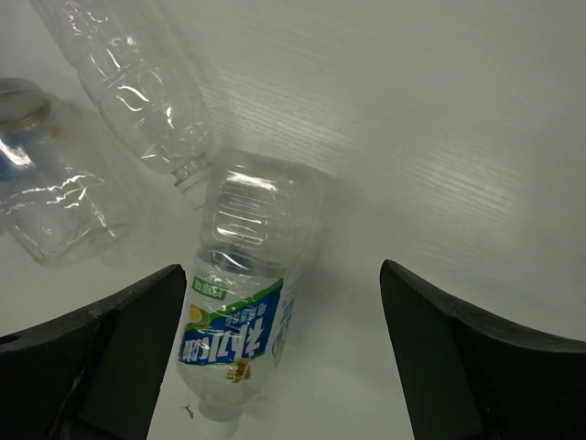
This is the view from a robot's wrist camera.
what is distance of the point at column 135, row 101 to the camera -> 24.1 cm.
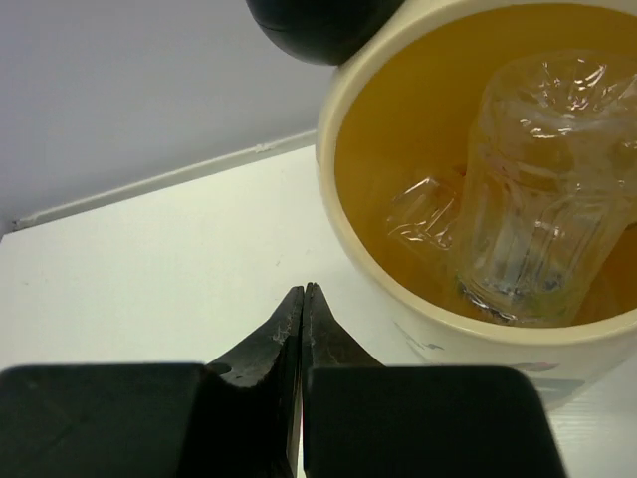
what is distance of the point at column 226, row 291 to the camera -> 55.9 cm.
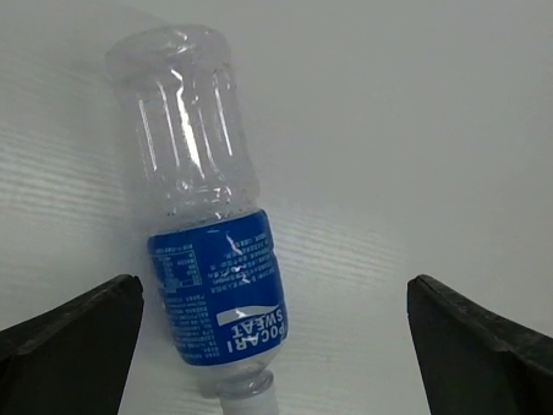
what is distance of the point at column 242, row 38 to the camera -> 30.2 cm.
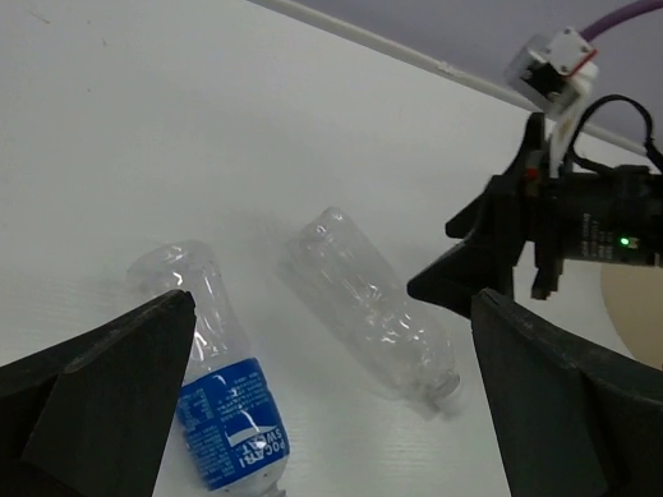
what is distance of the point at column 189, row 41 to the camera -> 51.1 cm.
